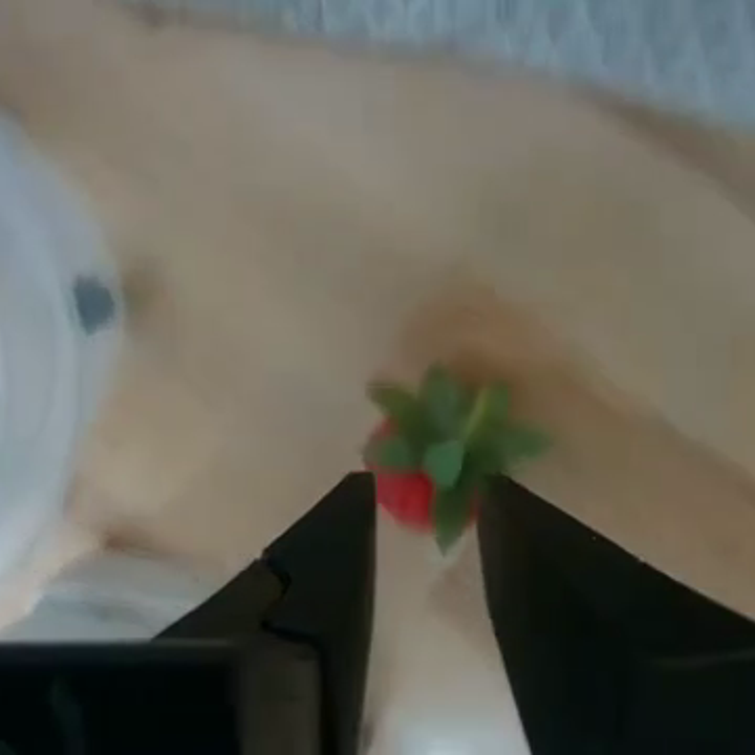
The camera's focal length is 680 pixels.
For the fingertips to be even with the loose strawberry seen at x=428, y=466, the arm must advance 0.036 m.
